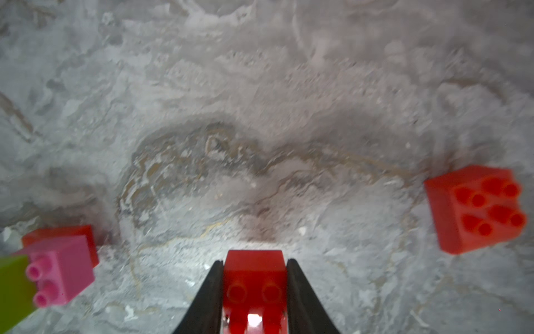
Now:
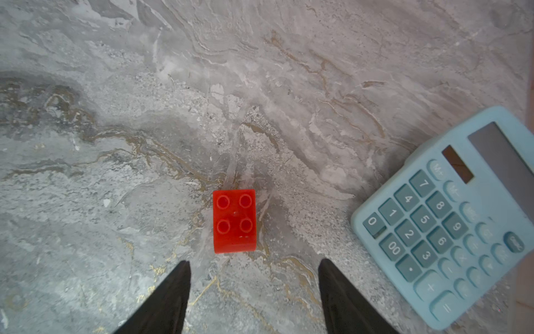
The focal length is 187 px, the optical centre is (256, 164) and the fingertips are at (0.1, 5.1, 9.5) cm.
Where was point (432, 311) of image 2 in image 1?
out of view
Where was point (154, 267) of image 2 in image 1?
[372, 280]
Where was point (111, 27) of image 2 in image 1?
[235, 27]
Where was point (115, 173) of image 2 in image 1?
[301, 198]
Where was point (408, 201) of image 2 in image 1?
out of view
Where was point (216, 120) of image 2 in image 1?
[404, 93]
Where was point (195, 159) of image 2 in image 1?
[388, 152]
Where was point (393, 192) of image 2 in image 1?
out of view
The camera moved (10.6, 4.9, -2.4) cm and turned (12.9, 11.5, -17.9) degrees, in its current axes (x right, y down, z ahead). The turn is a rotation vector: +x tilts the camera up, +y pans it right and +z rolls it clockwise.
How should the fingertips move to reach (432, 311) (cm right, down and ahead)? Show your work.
Match in image 1: out of view, so can't triangulate
Depth: about 15.6 cm
Right of the camera: about 14.7 cm
Down from the camera: about 11.4 cm
From the fingertips = (right, down, depth) - fingertips = (14.7, 11.4, 15.6) - (0.1, 5.1, 9.5) = (14.6, 6.3, 6.1) cm
Between the fingers? no
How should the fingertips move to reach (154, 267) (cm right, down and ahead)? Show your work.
Match in image 1: (372, 280)
Lens distortion: small
Corrected for the turn = (372, 280) rotated by (-12.9, -11.5, 17.9) degrees = (292, 364)
Parallax in x = 292 - 154 = 138 px
Pixels from centre = 292 - 256 = 36 px
Depth = (focal length * move right - pixels from centre * move ahead) / parallax = (187 * 10.6 - 36 * (-2.4)) / 138 = (1982.2 - (-86.4)) / 138 = 2068.6 / 138 = 15.0 cm
Right of the camera: about -8.2 cm
Down from the camera: about 7.7 cm
From the fingertips = (right, down, depth) - fingertips = (-8.2, 7.7, 15.0) - (0.1, 5.1, 9.5) = (-8.3, 2.6, 5.5) cm
Between the fingers? no
